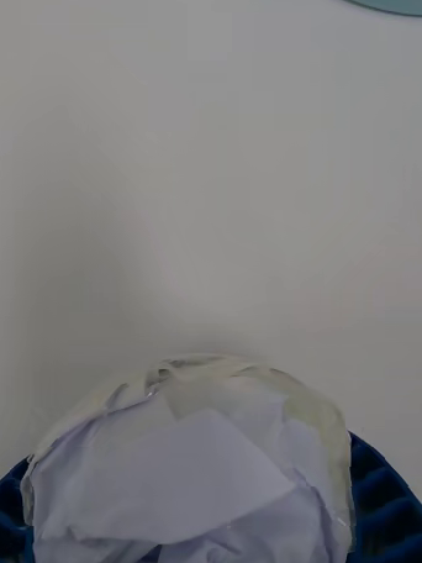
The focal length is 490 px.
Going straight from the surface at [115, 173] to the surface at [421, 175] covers 116 millimetres.
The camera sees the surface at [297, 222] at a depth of 175 millimetres.
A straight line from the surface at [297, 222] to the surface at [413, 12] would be 123 millimetres long.
